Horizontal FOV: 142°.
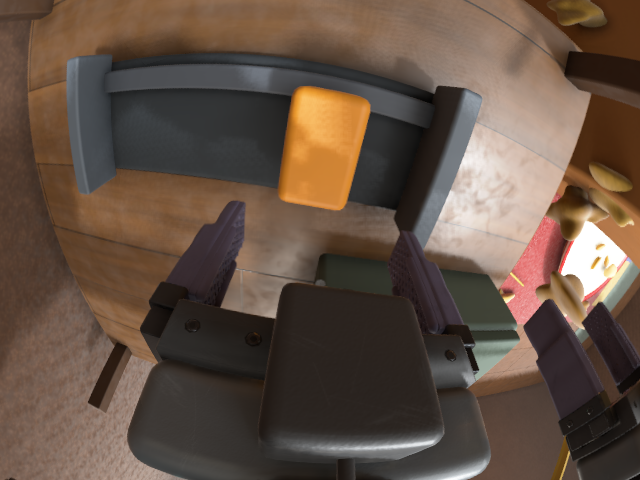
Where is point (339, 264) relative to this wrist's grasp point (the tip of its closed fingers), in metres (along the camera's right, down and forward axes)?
(0.025, 0.035, 0.181)

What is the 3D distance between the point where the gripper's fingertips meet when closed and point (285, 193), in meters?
0.05

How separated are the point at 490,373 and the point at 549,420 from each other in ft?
6.62

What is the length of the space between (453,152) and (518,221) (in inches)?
9.36

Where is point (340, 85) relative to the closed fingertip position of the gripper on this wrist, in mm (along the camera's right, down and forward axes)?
(17, -134, 43)

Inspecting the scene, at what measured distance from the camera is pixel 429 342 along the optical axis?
0.242 ft

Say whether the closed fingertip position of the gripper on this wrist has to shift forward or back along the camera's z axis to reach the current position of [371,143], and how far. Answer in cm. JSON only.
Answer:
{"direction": "forward", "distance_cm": 8.6}

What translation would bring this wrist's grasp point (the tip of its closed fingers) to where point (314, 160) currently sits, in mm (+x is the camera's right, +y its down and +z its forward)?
(-5, -53, 18)

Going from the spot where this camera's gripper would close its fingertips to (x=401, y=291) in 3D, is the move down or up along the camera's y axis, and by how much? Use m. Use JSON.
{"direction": "down", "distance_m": 0.032}

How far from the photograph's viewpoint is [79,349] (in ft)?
1.50

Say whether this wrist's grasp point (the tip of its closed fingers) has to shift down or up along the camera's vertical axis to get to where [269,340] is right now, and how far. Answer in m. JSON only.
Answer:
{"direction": "down", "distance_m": 0.030}

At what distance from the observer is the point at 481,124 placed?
0.25 meters

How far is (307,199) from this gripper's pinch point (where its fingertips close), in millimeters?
46

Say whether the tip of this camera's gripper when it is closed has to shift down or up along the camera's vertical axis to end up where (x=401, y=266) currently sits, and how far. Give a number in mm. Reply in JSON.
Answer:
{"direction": "down", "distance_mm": 18}

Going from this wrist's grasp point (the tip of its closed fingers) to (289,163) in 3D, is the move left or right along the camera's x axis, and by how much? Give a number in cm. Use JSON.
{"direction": "left", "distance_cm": 2.3}

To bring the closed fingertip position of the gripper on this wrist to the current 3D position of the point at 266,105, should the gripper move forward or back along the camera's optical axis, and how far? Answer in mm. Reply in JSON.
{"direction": "forward", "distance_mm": 65}

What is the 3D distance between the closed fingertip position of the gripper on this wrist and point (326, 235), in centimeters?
18.2

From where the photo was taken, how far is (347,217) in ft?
1.06

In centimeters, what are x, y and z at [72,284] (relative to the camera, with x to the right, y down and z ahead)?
(-64.5, 11.6, 44.8)

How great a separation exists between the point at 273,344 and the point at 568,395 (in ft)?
0.53
